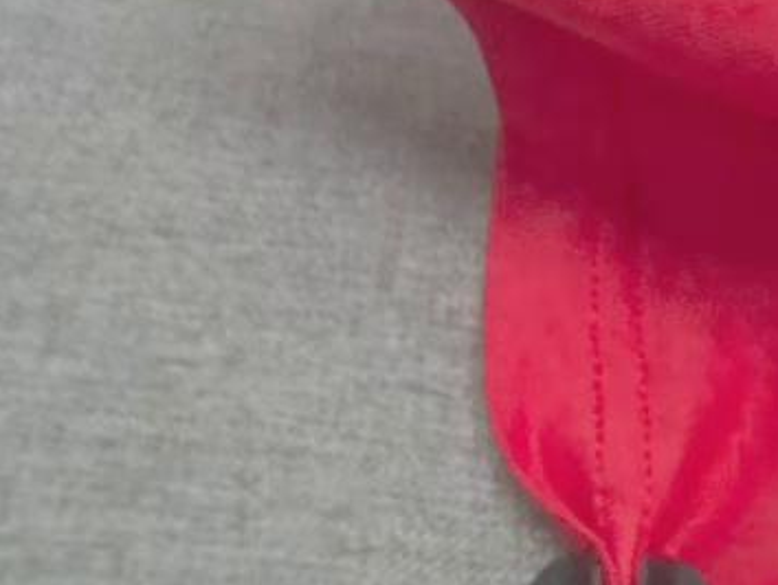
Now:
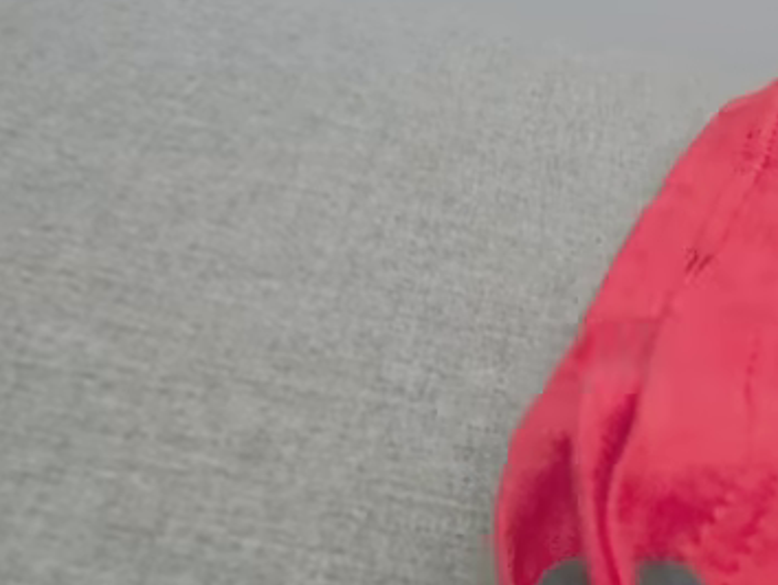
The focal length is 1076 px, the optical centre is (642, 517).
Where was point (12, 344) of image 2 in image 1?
out of view
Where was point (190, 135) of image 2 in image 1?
out of view
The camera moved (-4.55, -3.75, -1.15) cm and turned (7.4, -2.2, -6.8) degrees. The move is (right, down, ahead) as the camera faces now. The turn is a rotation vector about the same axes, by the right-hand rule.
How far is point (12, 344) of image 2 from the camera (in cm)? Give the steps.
Match in image 1: out of view, so can't triangulate
Estimated depth ≈ 15.1 cm
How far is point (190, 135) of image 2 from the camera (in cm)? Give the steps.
Match in image 1: out of view, so can't triangulate
Estimated depth ≈ 20.1 cm
